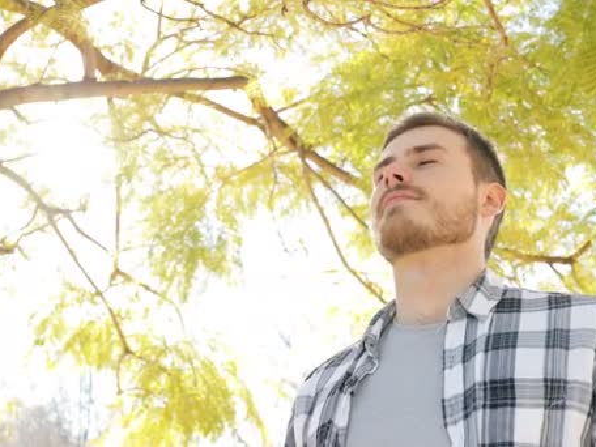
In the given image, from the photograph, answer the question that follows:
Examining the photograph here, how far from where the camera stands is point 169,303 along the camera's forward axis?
2.95 m

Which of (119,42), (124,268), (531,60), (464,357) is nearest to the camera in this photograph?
(464,357)

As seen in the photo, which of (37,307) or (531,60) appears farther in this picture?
(37,307)

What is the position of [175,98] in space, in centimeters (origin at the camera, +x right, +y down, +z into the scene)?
(-34, -34, 281)

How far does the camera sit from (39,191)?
9.05 feet

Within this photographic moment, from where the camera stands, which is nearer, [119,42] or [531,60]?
[531,60]

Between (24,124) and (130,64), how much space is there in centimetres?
49

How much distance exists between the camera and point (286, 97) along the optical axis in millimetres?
2703

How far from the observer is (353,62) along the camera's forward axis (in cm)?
227

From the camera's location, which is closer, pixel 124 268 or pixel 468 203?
pixel 468 203

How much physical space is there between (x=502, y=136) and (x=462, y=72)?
16 cm

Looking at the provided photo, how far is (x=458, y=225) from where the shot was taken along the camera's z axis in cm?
113

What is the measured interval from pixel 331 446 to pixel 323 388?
108 mm

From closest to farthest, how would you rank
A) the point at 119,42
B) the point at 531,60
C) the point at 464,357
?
1. the point at 464,357
2. the point at 531,60
3. the point at 119,42

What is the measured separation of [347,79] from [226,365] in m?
1.09

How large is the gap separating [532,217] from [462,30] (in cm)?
79

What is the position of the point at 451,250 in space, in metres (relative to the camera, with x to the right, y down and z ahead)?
(0.17, 0.03, 1.13)

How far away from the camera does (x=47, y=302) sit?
2972 mm

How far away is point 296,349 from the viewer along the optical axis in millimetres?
3687

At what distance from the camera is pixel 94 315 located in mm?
2933

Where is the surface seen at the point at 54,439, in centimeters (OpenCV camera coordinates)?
(-156, 139, 650)

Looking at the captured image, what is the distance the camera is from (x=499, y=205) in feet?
4.00

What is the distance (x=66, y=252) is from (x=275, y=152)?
73 centimetres
